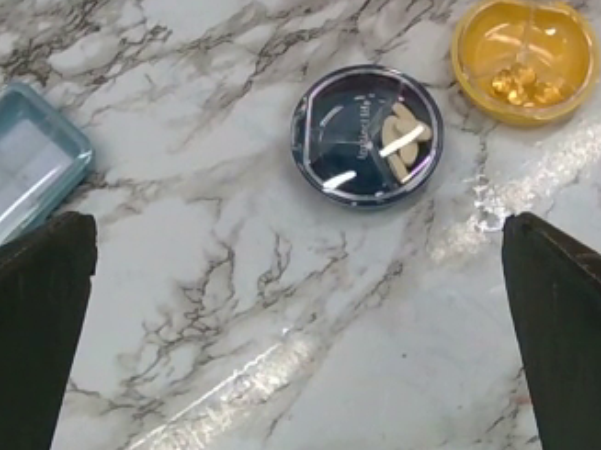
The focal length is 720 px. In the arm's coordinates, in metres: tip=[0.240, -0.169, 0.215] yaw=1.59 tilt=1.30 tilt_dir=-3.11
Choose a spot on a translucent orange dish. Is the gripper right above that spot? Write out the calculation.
Translucent orange dish: at (526, 57)
Where the gripper would land: (344, 355)
Offset right in the picture ≈ 0.098 m
Offset up in the picture ≈ 0.146 m
Picture right, in the arm's axes = (cos(yaw), sin(yaw)) = (cos(1.59), sin(1.59)) = (-0.019, 1.000)
Picture up, in the arm's axes = (-sin(yaw), cos(yaw)) = (-1.000, -0.019)
Move = offset right × picture right + offset up × picture up = 0.098 × (-0.019, 1.000) + 0.146 × (-1.000, -0.019) = (-0.148, 0.095) m
New position = tip + move = (0.240, -0.169) + (-0.148, 0.095) = (0.092, -0.074) m
Length of the move = √((-0.148)² + 0.095²) = 0.176 m
Lined up (within 0.02 m)? 0.176 ≥ 0.02, so no
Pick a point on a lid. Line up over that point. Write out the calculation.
Lid: at (366, 127)
Where the gripper would land: (344, 355)
Offset right in the picture ≈ 0.013 m
Offset up in the picture ≈ 0.106 m
Picture right, in the arm's axes = (cos(yaw), sin(yaw)) = (cos(1.59), sin(1.59)) = (-0.019, 1.000)
Picture up, in the arm's axes = (-sin(yaw), cos(yaw)) = (-1.000, -0.019)
Move = offset right × picture right + offset up × picture up = 0.013 × (-0.019, 1.000) + 0.106 × (-1.000, -0.019) = (-0.106, 0.011) m
New position = tip + move = (0.240, -0.169) + (-0.106, 0.011) = (0.134, -0.158) m
Length of the move = √((-0.106)² + 0.011²) = 0.107 m
Lined up already (within 0.02 m)? 0.107 ≥ 0.02, so no
